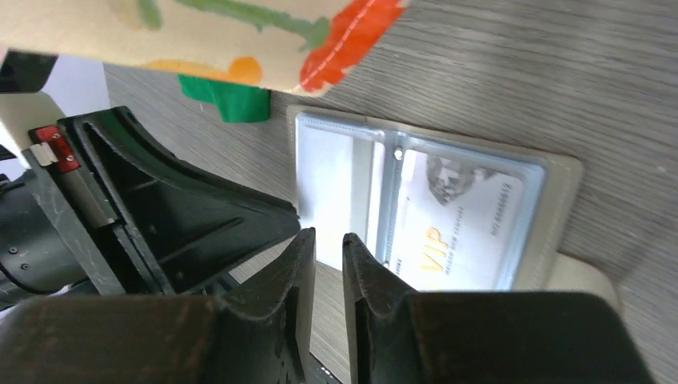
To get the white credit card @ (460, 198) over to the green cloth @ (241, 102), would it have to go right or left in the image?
left
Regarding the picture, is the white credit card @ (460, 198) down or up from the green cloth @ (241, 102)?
down
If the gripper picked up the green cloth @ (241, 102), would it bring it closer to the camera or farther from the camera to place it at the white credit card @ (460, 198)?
closer
